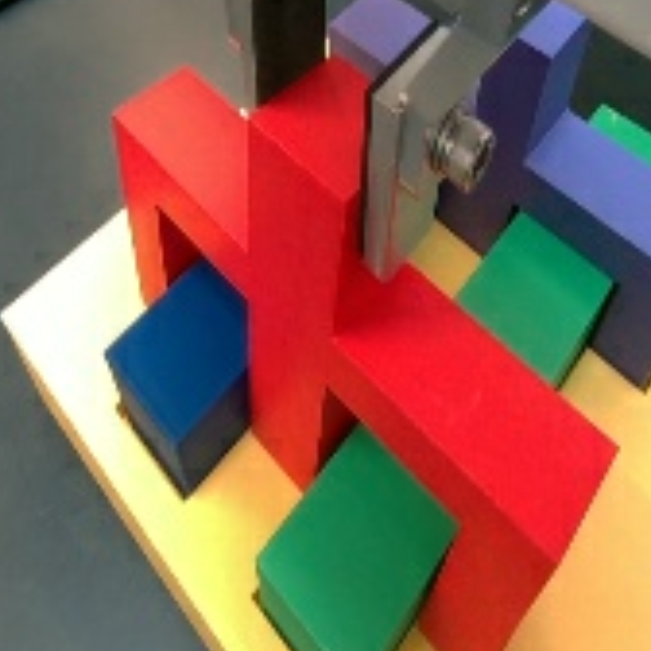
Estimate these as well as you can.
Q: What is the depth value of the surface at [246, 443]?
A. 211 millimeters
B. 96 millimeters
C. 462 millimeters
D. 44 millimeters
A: A
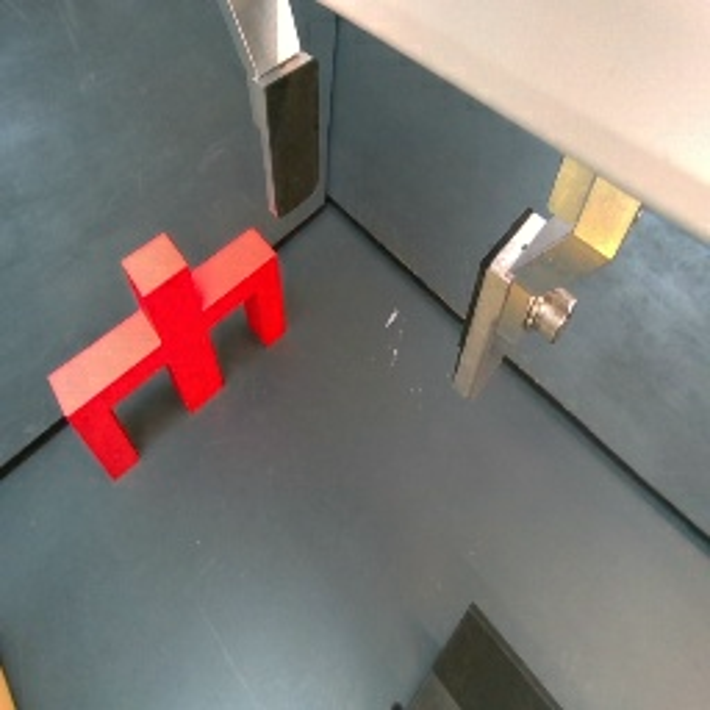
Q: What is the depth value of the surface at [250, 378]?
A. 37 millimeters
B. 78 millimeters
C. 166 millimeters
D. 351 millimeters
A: D
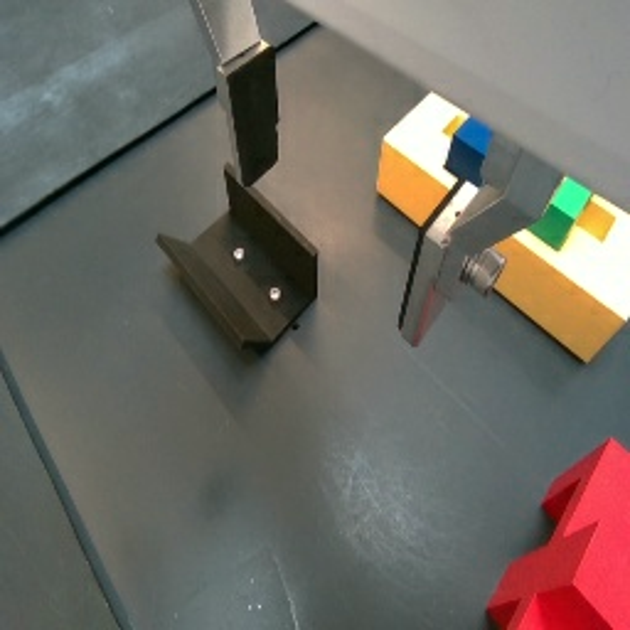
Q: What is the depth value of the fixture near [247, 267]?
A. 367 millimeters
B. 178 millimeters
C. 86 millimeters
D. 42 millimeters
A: A
